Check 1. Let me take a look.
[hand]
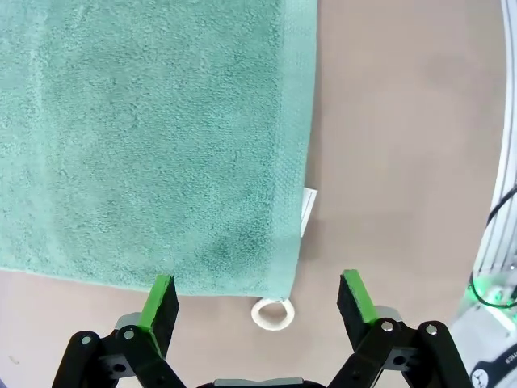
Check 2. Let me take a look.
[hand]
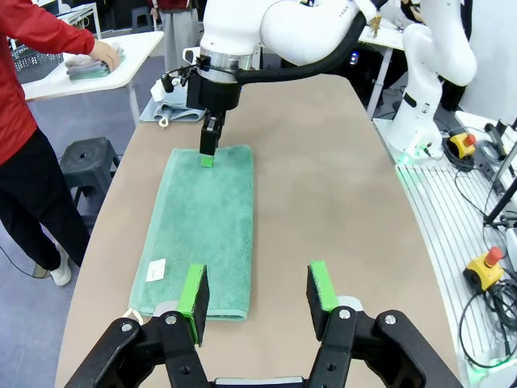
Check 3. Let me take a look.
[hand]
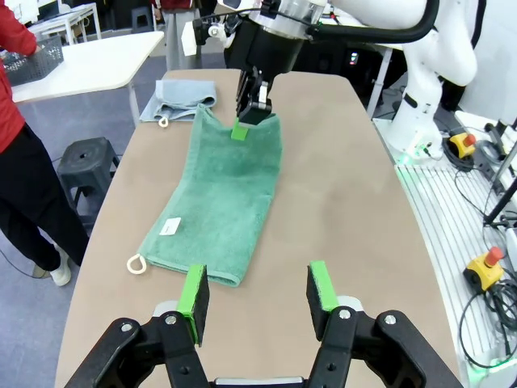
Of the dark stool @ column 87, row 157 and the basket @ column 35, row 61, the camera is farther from the dark stool.
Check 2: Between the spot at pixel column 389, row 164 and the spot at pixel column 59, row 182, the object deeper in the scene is the spot at pixel column 59, row 182.
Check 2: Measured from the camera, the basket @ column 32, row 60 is 0.860 metres away.
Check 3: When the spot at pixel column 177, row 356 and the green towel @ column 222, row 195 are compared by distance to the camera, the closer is the spot at pixel column 177, row 356.
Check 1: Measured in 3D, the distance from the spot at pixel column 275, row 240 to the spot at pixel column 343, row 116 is 0.084 metres.
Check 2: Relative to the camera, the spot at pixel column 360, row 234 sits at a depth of 0.488 metres.
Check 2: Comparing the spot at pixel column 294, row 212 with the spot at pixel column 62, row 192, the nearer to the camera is the spot at pixel column 294, row 212.
